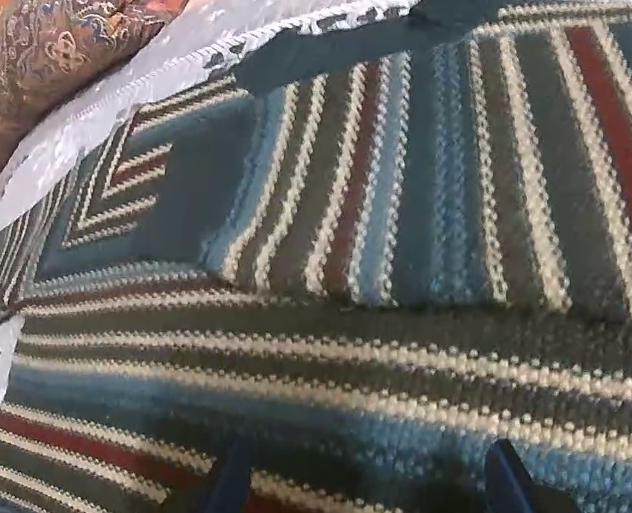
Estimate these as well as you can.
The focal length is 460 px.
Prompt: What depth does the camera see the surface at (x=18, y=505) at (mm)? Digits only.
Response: 238

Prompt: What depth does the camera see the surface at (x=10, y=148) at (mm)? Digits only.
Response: 717

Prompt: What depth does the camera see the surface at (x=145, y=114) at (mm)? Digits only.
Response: 359

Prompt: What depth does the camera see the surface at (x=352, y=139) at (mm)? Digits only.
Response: 212

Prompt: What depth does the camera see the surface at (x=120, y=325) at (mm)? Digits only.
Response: 248

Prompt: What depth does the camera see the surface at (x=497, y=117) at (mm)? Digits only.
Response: 174

